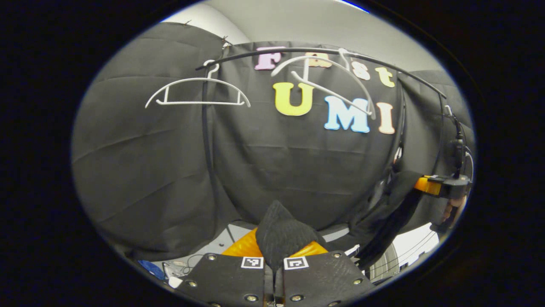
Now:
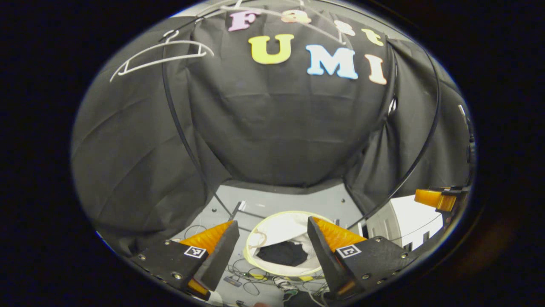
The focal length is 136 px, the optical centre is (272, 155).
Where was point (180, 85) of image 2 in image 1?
[205, 124]
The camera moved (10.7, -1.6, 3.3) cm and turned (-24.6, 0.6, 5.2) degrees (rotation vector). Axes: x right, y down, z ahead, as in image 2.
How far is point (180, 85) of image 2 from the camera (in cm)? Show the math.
Same point in image 1: (205, 124)
Lens distortion: too large to triangulate
Depth by eye ~ 72.0 cm
